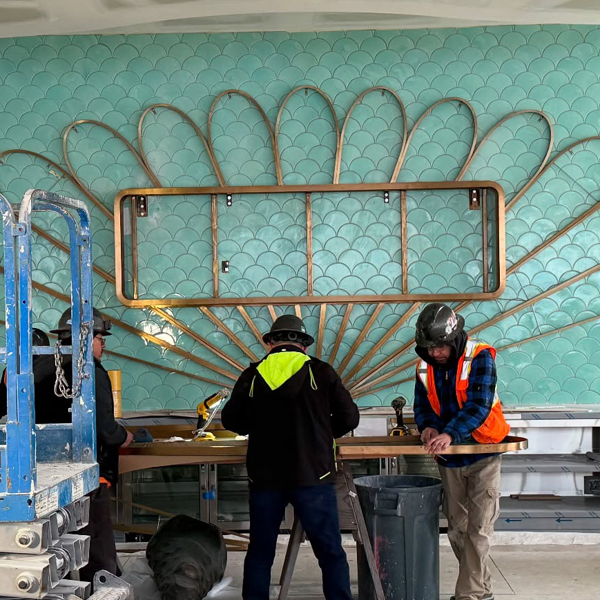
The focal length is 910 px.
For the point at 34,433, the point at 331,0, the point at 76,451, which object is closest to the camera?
the point at 34,433

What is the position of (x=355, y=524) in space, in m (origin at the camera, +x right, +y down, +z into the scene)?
(0.26, 1.03, 4.21)

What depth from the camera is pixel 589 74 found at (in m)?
5.84

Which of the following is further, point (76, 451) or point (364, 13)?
point (364, 13)

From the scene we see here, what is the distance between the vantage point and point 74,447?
9.90ft

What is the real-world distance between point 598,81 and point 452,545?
3.17 meters

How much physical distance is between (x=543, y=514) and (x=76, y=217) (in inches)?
141

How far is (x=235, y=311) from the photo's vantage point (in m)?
5.96

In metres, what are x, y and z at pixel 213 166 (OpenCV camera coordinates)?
(-0.56, -0.86, 5.92)

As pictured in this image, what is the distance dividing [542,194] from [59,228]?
3.13 meters

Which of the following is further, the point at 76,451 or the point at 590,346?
the point at 590,346

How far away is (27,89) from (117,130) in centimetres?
66

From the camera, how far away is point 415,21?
581 cm

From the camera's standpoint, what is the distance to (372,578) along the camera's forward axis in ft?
13.8

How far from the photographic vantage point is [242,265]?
595cm

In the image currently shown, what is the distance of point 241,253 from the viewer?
595 cm

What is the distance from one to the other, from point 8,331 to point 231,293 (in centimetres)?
345

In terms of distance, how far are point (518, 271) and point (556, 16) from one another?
160 cm

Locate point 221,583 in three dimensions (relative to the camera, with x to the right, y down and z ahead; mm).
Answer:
(-406, 1477, 4763)

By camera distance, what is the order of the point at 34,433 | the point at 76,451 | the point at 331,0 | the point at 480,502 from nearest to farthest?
the point at 34,433 < the point at 76,451 < the point at 480,502 < the point at 331,0

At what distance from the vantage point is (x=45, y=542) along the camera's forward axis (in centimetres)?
252

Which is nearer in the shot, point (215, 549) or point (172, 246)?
point (215, 549)

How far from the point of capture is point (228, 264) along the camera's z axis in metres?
5.94
